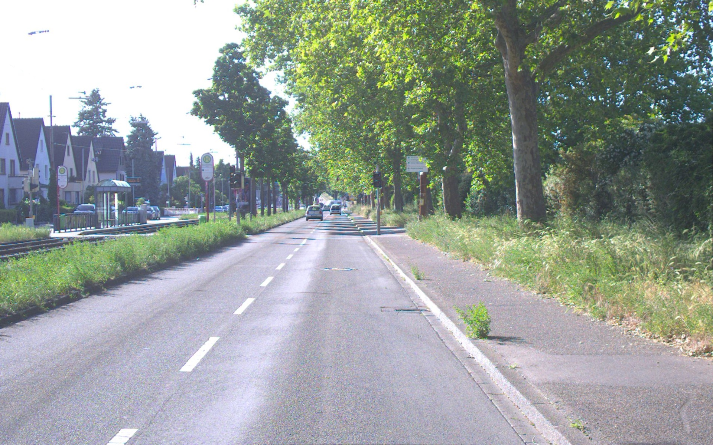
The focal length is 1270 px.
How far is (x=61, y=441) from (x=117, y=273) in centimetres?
1538

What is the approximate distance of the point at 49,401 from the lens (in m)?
10.2

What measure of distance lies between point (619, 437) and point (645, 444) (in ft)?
1.04

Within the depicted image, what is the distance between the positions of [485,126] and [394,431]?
143 ft

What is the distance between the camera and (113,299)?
21049 millimetres

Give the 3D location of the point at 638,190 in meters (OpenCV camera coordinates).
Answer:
(9.11, -0.88, 40.71)

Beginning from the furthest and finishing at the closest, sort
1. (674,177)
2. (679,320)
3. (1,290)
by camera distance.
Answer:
(674,177) > (1,290) > (679,320)

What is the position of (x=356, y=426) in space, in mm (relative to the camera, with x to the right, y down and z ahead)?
(16, 1482, 9105)

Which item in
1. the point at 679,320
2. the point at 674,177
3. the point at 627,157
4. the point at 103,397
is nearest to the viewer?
the point at 103,397

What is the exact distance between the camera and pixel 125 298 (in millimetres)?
20954

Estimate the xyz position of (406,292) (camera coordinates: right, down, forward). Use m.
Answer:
(0.94, 1.33, 22.90)

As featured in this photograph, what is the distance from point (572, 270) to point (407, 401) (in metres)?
8.86

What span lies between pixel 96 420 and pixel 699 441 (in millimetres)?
4268

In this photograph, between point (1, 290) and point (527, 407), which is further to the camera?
point (1, 290)

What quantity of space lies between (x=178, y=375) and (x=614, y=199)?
38456mm

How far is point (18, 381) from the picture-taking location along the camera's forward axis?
11.4 meters

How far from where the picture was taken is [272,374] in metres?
11.8

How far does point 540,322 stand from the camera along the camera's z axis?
15836mm

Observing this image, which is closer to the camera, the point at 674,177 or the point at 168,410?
the point at 168,410

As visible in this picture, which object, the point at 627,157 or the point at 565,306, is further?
the point at 627,157

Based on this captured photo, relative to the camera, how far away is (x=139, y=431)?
8.82m

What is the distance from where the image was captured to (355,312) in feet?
61.9

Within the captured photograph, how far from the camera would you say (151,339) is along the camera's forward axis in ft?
48.7
